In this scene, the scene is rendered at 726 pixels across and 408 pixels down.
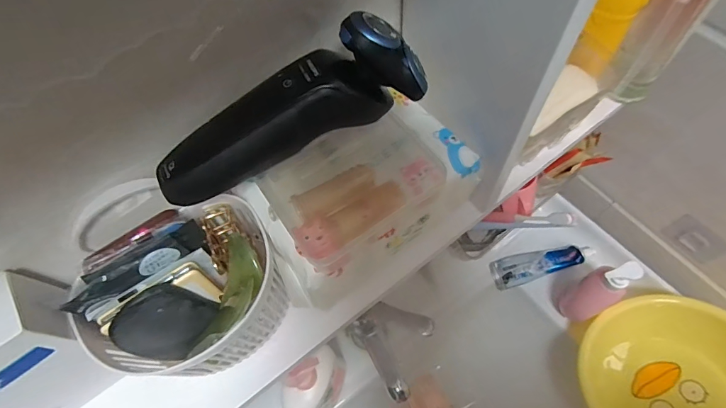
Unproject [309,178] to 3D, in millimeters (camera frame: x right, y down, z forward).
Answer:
(-35, -17, 267)

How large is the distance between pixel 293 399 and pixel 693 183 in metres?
0.58

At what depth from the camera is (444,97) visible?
277 millimetres

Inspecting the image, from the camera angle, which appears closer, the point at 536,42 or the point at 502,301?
the point at 536,42

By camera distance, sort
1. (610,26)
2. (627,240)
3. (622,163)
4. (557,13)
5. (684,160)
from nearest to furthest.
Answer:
1. (557,13)
2. (610,26)
3. (684,160)
4. (622,163)
5. (627,240)

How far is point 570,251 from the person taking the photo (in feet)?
2.17

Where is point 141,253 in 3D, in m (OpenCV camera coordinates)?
(-0.126, 0.028, 0.229)

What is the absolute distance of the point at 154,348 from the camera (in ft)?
0.84

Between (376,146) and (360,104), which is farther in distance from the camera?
(376,146)

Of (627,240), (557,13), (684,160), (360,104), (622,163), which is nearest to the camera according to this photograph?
(557,13)

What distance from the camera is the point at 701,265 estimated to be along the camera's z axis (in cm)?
57.7

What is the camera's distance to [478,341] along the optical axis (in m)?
0.69

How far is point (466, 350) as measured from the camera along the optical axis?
69.8cm

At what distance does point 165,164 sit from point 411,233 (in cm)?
16.9

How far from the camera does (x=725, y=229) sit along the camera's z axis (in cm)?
52.2

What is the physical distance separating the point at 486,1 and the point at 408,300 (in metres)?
0.54

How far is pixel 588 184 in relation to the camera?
0.67m

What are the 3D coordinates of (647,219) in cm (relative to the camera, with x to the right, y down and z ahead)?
(43.3, 2.4, 61.4)

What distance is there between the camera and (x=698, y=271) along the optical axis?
0.59 metres

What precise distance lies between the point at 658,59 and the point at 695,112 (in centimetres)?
18.4

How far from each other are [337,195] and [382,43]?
3.65 inches

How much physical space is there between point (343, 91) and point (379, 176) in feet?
0.23

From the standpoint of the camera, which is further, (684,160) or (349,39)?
(684,160)
